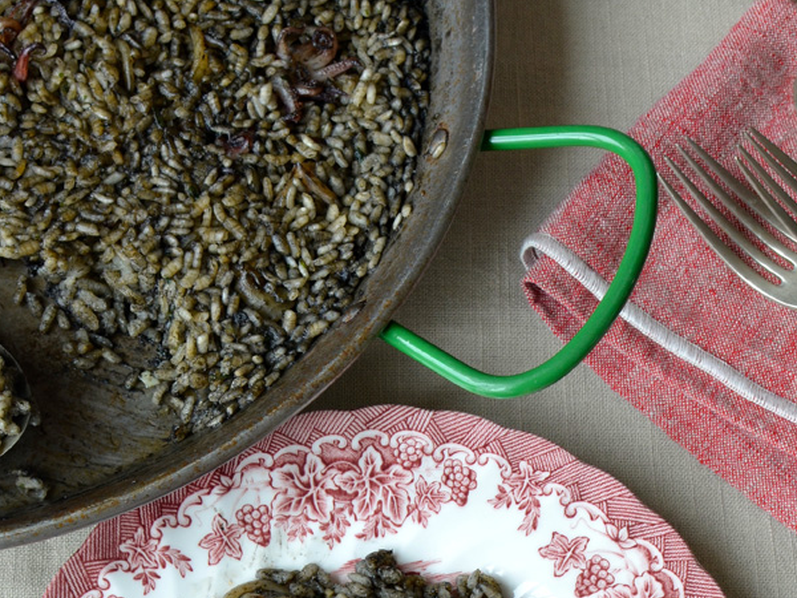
Quick check: how far is the green pan handle located at column 605, row 306 from the point at column 226, row 540? (in centimetres) Round it. Just the number.
15

Guess how far the green pan handle located at column 605, row 306 is from the lens. (in centimetres) Round it. Just the number.
55

Looking at this photo, what's the depth of the point at column 431, row 17? (in centimetres) Round it. Just the number.
62

Of the point at column 609, row 52 and the point at column 599, row 496, which sits deeper in the scene?
point at column 609, row 52

